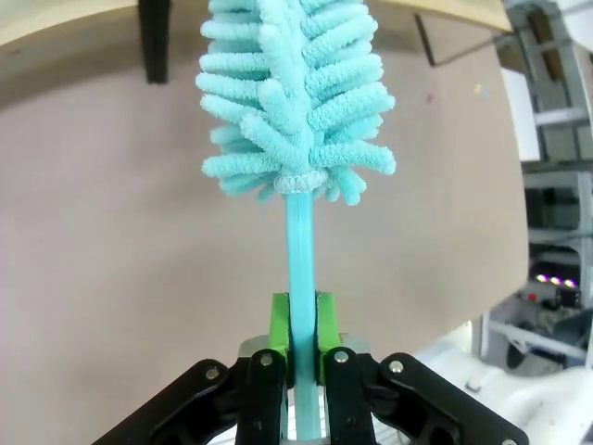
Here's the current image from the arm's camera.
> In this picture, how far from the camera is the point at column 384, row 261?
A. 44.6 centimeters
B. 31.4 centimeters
A
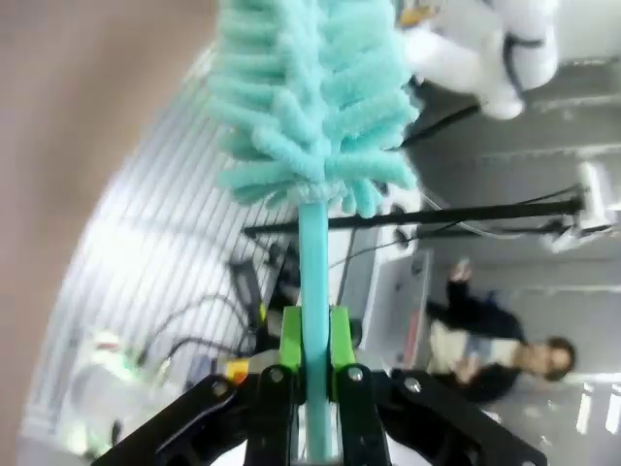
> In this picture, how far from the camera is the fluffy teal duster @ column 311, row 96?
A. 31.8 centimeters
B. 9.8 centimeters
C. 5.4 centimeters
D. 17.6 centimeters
B
